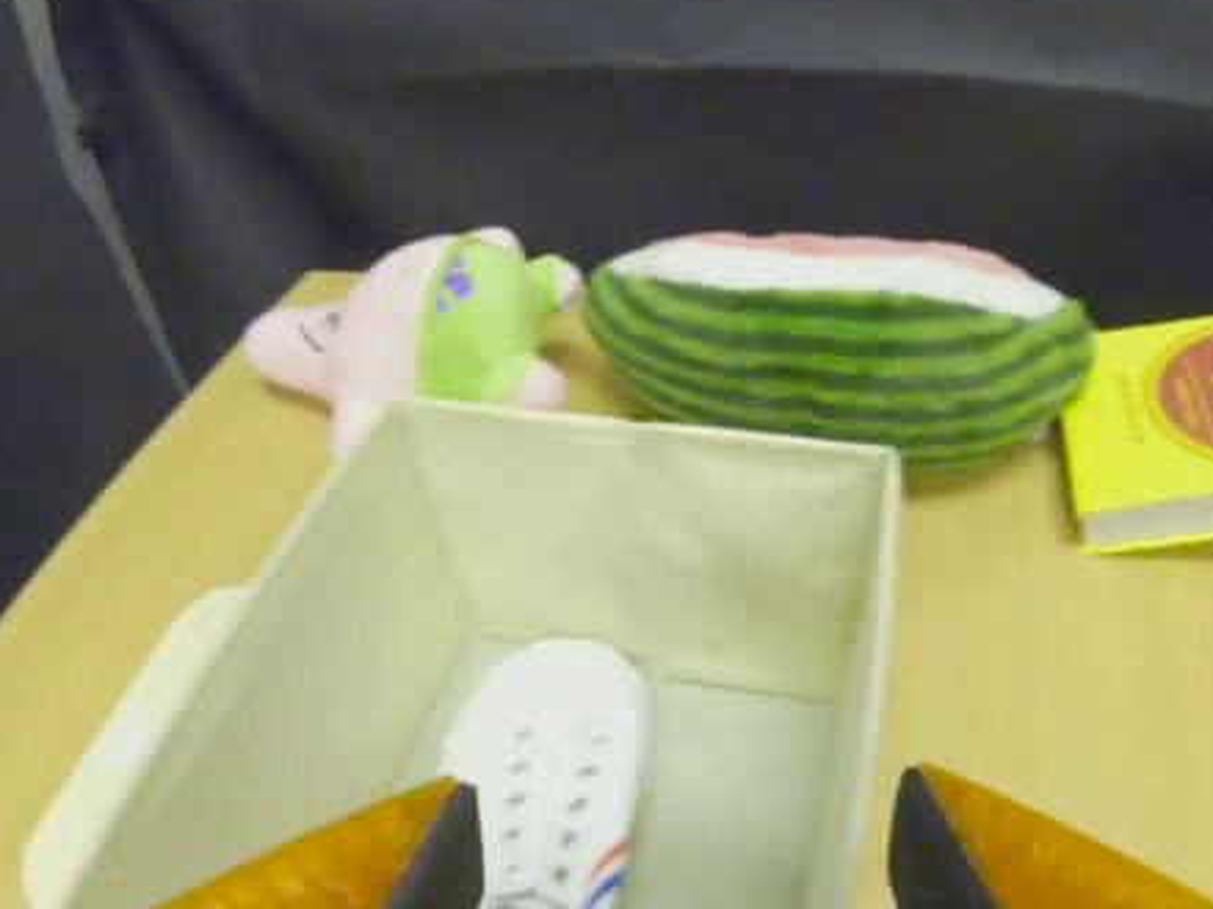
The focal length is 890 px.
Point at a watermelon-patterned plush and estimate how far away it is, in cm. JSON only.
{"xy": [896, 343], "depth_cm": 44.0}
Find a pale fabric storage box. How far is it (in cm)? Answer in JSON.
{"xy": [504, 529], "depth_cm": 34.3}
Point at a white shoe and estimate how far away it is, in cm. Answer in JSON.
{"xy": [540, 750], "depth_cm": 30.5}
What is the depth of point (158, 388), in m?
0.950
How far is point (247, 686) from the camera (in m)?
0.243
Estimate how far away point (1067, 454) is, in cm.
49.2
